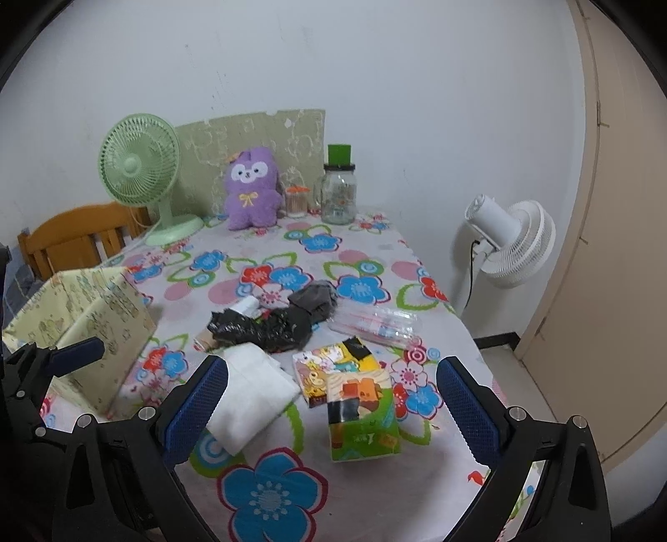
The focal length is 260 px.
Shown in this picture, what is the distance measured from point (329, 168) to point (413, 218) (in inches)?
13.49

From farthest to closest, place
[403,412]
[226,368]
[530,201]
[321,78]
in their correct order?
[530,201] → [321,78] → [403,412] → [226,368]

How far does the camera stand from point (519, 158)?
63.2 cm

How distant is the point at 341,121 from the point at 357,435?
685mm

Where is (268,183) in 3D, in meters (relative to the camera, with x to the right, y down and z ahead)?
(-0.151, -0.244, 0.567)

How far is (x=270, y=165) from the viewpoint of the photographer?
0.576m

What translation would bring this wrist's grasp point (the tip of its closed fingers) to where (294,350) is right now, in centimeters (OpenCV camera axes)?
(-4.2, 3.4, 14.7)

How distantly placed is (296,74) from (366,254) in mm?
515

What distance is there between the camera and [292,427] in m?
0.199

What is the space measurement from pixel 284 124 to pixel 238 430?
675 mm

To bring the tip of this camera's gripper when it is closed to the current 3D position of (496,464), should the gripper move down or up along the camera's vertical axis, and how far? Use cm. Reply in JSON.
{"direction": "down", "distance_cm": 1.8}

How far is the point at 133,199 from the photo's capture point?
0.430m

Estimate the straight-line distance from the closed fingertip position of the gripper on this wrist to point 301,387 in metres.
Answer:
0.104

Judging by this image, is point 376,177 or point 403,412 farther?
point 376,177

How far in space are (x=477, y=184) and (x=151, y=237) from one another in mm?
971

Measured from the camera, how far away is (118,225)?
613 millimetres

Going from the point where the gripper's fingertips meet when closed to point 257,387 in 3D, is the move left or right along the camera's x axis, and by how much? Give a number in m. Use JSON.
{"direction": "left", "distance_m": 0.065}

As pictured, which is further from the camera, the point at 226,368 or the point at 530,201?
the point at 530,201

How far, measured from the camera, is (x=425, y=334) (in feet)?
0.972

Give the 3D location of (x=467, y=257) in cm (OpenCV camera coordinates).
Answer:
(49.6, -10.4, 84.2)

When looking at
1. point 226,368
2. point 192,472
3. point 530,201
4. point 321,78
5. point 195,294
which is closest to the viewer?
point 226,368

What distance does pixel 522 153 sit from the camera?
24.43 inches

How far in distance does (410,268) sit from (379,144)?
1.332ft

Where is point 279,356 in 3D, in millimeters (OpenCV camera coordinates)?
(-57, 76, 268)

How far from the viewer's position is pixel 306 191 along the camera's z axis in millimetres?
572

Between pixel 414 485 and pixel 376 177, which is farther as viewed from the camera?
pixel 376 177

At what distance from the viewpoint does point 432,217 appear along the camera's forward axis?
0.750m
